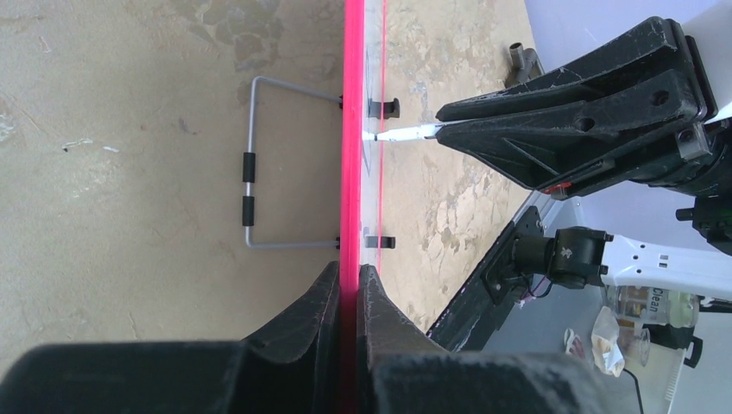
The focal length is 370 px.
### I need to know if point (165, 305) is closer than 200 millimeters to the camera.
no

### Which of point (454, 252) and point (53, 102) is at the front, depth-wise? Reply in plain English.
Looking at point (454, 252) and point (53, 102), what sits nearer the lens is point (53, 102).

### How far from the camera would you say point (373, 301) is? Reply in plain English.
Point (373, 301) is at a depth of 101 millimeters.

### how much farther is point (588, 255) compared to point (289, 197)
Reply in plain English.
Along the optical axis, point (588, 255) is offset behind point (289, 197) by 159 millimeters.

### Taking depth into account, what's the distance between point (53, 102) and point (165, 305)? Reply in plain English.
In the real scene, point (53, 102) and point (165, 305) are separated by 161 millimeters, point to point.

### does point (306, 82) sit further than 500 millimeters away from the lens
no

